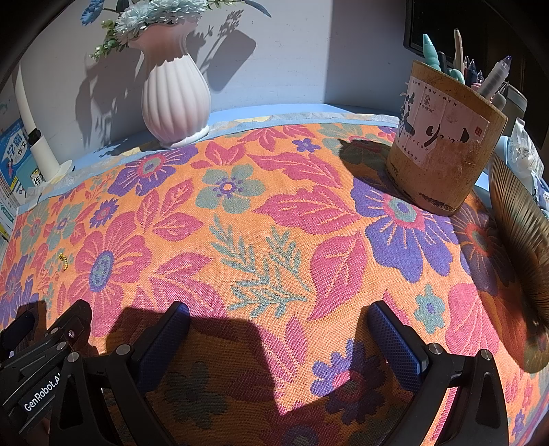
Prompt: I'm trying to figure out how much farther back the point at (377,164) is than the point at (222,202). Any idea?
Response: Approximately 32 millimetres

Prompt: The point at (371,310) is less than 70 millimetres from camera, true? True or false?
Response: False

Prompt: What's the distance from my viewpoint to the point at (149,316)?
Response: Approximately 105 millimetres

